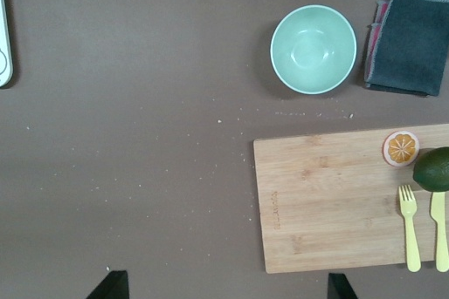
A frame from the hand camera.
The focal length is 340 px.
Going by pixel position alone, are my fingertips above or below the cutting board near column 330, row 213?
below

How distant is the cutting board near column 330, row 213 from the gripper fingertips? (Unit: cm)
42.1 centimeters

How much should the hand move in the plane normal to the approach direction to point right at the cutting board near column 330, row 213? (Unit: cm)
right 14.2 centimeters, down 7.7 centimeters

